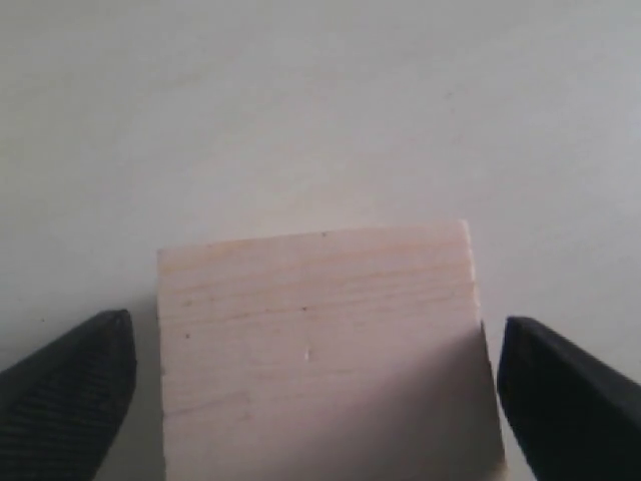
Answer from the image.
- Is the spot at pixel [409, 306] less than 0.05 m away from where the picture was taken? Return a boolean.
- False
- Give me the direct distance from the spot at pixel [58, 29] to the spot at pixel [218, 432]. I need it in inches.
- Roughly 7.6 in
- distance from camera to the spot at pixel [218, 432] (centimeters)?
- Roughly 10.3 cm
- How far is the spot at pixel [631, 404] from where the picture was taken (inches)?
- Roughly 3.2 in
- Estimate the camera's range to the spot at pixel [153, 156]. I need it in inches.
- Roughly 8.2 in
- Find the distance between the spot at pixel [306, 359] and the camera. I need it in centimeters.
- Roughly 10.6 cm
